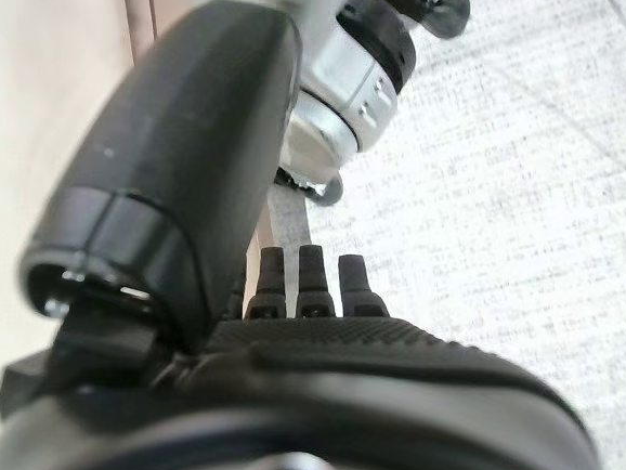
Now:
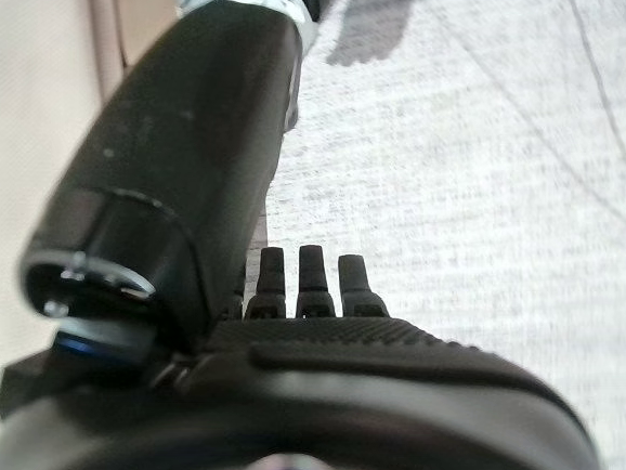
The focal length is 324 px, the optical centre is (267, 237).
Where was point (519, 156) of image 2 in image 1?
[601, 200]
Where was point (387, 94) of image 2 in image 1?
[434, 156]
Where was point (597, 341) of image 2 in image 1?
out of view
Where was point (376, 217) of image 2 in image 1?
[446, 283]
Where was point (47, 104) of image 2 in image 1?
hidden
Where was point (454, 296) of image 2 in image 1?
[559, 368]
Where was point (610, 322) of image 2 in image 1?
out of view
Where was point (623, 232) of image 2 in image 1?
out of view
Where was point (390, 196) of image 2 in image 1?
[458, 258]
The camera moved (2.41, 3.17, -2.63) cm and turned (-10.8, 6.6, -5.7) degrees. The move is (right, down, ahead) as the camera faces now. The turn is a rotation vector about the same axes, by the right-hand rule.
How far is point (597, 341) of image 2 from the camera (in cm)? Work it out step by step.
Match in image 1: out of view, so can't triangulate
Estimated depth ≈ 57.4 cm
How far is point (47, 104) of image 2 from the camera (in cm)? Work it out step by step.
Match in image 1: hidden, so can't triangulate
Estimated depth ≈ 29.0 cm
